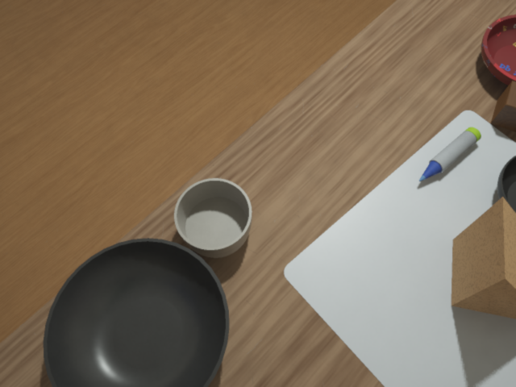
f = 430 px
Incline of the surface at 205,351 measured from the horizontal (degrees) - 44 degrees
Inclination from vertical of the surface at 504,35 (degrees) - 48 degrees
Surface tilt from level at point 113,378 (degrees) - 32 degrees
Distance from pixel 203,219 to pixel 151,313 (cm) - 9.9 centimeters
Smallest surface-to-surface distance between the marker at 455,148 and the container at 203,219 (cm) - 17.4 centimeters
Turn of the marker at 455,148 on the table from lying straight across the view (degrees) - 40 degrees
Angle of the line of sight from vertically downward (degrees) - 25 degrees
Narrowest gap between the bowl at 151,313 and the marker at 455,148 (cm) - 22.6 centimeters
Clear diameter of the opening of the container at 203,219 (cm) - 6.6 centimeters
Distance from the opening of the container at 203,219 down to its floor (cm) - 3.2 centimeters
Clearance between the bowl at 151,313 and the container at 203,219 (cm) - 0.4 centimeters
